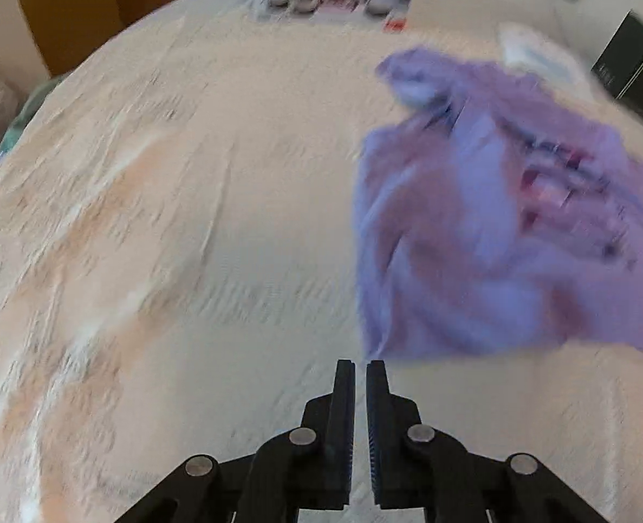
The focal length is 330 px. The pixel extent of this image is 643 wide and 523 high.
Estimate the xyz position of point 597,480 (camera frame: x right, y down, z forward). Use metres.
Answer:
(0.200, 0.159, 0.142)

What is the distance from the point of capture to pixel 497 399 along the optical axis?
17.3 centimetres

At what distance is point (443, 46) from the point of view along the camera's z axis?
334mm

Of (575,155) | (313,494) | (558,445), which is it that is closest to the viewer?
(313,494)

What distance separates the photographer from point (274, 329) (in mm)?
192

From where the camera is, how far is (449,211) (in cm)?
21.8

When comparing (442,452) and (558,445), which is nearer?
(442,452)

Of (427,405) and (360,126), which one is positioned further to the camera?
(360,126)

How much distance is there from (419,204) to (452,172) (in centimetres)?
4.6

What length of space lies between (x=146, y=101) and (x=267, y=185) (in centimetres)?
18.8

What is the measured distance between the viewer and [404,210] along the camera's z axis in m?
0.215

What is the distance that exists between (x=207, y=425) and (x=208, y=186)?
16.2 centimetres

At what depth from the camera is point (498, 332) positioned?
0.597 ft

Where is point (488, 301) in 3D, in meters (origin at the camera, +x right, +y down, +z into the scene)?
(0.104, 0.024, 0.190)

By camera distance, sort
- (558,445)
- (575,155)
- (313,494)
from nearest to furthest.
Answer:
(313,494) → (558,445) → (575,155)

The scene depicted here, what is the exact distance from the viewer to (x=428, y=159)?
0.785 feet

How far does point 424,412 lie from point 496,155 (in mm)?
197

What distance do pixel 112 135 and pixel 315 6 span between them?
10.60 inches

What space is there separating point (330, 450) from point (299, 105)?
27.0cm

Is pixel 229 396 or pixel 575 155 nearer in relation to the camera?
pixel 229 396

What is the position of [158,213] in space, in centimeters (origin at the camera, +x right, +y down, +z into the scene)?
(-12.0, -3.7, 22.5)

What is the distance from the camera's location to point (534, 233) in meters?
0.211

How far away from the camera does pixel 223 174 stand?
9.37 inches
